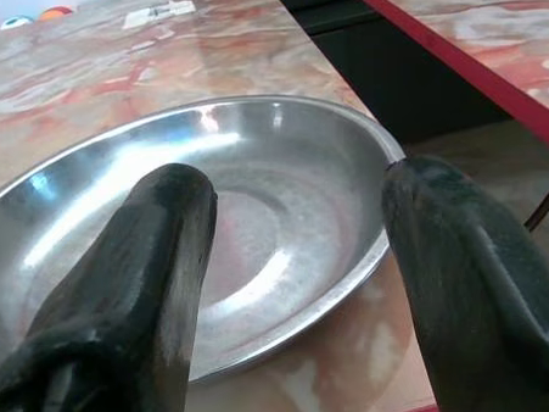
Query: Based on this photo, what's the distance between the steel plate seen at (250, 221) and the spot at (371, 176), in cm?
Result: 5.9 centimeters
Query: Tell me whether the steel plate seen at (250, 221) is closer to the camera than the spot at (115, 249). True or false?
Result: false
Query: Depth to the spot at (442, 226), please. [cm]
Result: 7.0 centimeters
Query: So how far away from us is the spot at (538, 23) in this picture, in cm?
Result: 35.1 centimeters
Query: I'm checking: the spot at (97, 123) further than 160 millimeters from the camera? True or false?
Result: true
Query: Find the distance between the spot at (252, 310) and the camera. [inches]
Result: 7.3 inches
